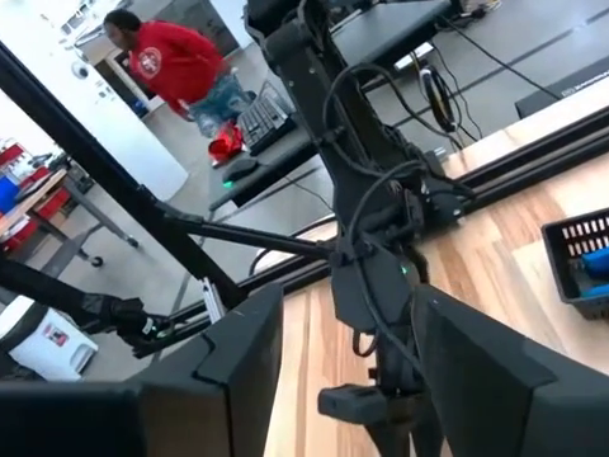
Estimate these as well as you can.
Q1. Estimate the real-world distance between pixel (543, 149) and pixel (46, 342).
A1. Roughly 295.3 centimetres.

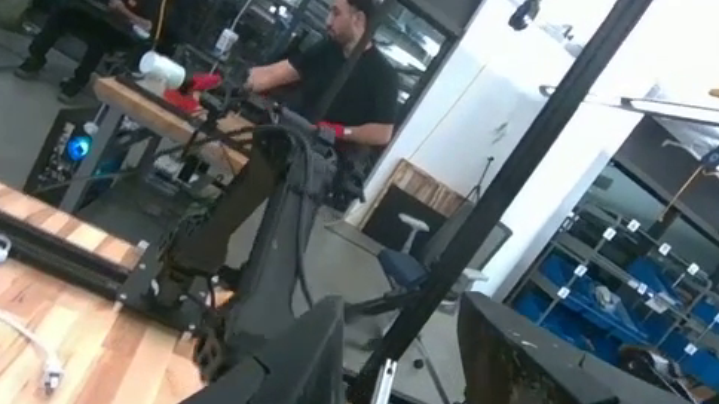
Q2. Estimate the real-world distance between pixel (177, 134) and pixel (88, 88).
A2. Roughly 275.9 centimetres.

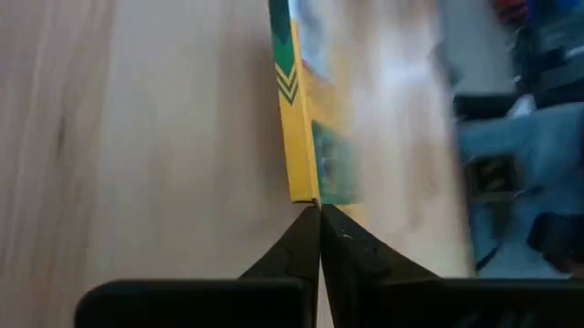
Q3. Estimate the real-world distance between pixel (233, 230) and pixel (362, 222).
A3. Roughly 9.7 centimetres.

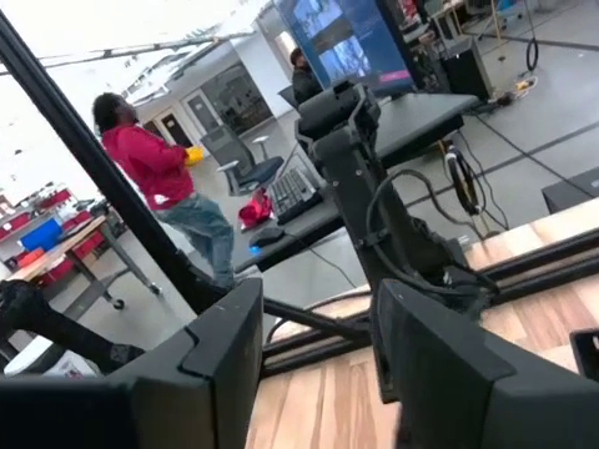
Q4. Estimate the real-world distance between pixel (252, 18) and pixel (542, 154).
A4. Roughly 354.1 centimetres.

